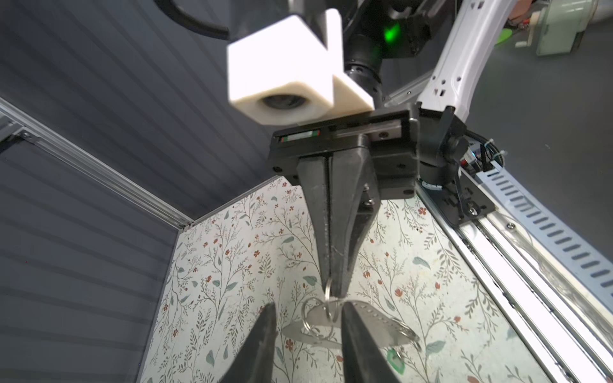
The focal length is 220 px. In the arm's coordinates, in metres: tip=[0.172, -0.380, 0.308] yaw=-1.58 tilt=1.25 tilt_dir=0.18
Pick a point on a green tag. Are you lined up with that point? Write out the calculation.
Green tag: at (394, 359)
Spot straight below the gripper: (414, 370)
Gap right in the image ≈ -0.021 m
Gap up in the image ≈ 0.012 m
Image right, in the arm's axes = (cos(yaw), sin(yaw)) = (cos(-1.58), sin(-1.58)) = (-0.009, -1.000)
Image up, in the arm's axes = (-sin(yaw), cos(yaw)) = (1.000, -0.009)
Move = gap right × image right + gap up × image up = -0.021 × (-0.009, -1.000) + 0.012 × (1.000, -0.009) = (0.012, 0.021) m
New position = tip + move = (0.172, -0.380) + (0.012, 0.021) = (0.184, -0.359) m
Length of the move = √(0.012² + 0.021²) = 0.024 m
Lined up (within 0.02 m)? 0.024 ≥ 0.02, so no
